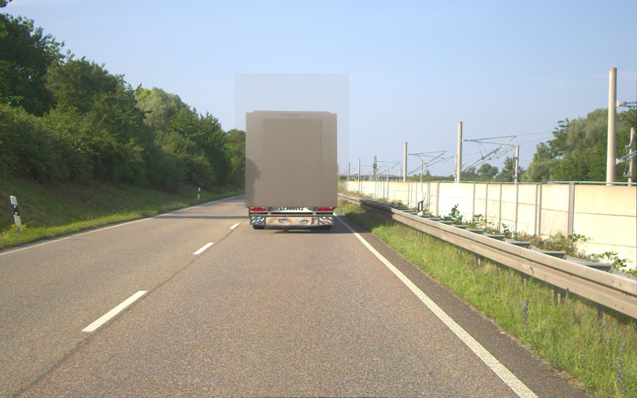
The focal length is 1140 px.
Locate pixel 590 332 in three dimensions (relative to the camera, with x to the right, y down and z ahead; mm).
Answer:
(2455, 1226, 10202)

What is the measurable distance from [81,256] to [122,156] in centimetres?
4855

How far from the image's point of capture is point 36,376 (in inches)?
340

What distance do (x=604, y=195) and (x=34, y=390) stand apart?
33.7 m

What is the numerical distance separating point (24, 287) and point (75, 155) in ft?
143

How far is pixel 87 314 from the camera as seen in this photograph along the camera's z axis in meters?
12.5

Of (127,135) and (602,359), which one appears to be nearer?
(602,359)

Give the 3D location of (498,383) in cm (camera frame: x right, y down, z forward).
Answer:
(135, 139, 844)

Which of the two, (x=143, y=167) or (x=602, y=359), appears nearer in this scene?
(x=602, y=359)

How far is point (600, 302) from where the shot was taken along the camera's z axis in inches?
475

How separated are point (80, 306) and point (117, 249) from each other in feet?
33.4

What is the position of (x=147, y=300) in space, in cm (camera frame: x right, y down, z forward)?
(-207, 129, 1395)

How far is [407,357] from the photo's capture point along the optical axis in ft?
32.1

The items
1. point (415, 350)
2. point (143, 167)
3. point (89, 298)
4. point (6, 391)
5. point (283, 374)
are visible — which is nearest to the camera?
point (6, 391)

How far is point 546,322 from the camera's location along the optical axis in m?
11.0

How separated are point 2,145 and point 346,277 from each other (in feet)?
103

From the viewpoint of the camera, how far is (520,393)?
818cm

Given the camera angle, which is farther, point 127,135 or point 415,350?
point 127,135

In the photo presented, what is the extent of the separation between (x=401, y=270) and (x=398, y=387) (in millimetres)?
10568

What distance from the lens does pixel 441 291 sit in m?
15.4

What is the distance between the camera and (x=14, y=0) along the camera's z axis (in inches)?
3137

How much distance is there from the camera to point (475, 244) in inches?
718

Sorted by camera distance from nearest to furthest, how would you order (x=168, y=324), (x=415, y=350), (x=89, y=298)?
(x=415, y=350) < (x=168, y=324) < (x=89, y=298)
